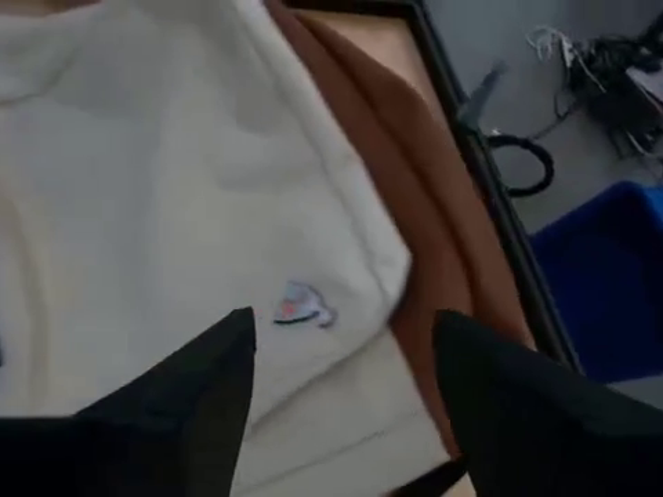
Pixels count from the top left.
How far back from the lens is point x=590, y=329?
approx. 1.30 m
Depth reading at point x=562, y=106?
approx. 2.21 m
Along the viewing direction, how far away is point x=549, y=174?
approx. 1.59 m
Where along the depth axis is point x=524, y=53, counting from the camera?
approx. 2.29 m
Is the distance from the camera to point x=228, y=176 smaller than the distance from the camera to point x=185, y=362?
nope
